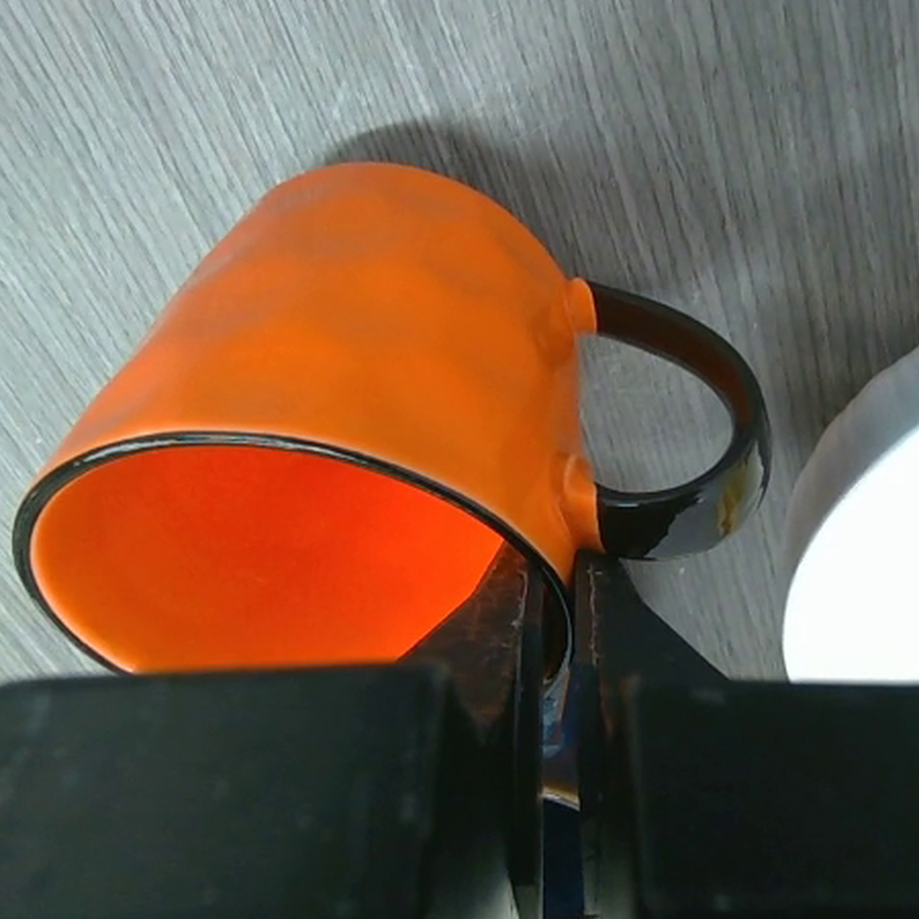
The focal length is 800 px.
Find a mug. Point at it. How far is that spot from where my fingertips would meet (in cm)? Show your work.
Where the fingertips would meet: pixel (566, 547), depth: about 14.9 cm
Mug: pixel (340, 421), depth: about 10.3 cm
Forward = object depth - fingertip depth = 10.3 - 14.9 = -4.6 cm
Right of the fingertips: about -2.8 cm
Down from the fingertips: about -2.2 cm
Distance = sqrt(forward^2 + right^2 + down^2) = sqrt((-4.6)^2 + (-2.8)^2 + (-2.2)^2) = 5.8 cm
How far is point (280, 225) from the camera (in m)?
0.136
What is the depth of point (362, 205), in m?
0.139
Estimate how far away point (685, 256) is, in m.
0.186
